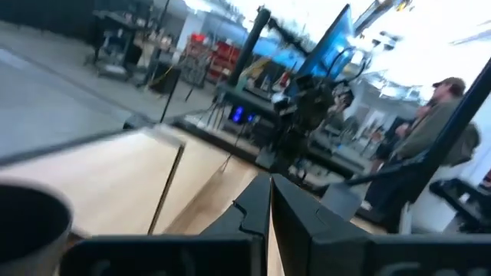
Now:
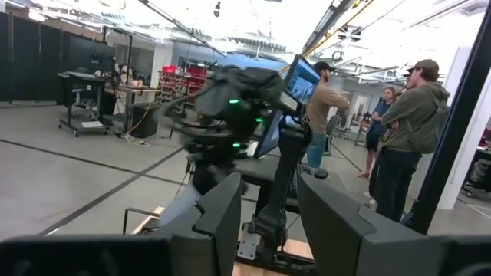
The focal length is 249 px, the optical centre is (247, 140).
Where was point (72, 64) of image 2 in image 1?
[108, 7]
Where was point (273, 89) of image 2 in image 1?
moved
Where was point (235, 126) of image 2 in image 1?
moved
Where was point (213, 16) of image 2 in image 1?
out of view
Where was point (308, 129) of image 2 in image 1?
moved
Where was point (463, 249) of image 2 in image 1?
on the gripper
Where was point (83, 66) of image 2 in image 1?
[118, 12]
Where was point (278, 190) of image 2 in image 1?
moved
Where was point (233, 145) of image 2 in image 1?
moved
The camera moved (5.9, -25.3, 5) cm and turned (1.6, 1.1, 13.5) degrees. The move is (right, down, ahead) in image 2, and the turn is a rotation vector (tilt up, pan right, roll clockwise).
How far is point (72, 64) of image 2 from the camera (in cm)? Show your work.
Same point in image 1: (108, 7)
Lens distortion: small
With the camera's turn undone = (108, 7) rotated by (-1.6, -1.1, -13.5) degrees = (77, 51)
Parallax in y = 51 - 64 = -13 px
Pixels from centre = 51 - 140 = -89 px
Depth = (focal length * move down - pixels from centre * move ahead) / parallax = (249 * (-25.3) - (-89) * 5) / (-13) = (-6299.7 - (-445)) / (-13) = -5854.7 / (-13) = 450.4 cm
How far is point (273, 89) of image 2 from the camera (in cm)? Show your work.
Same point in image 1: it moved, so can't triangulate
Depth by eye ~ 44.3 cm
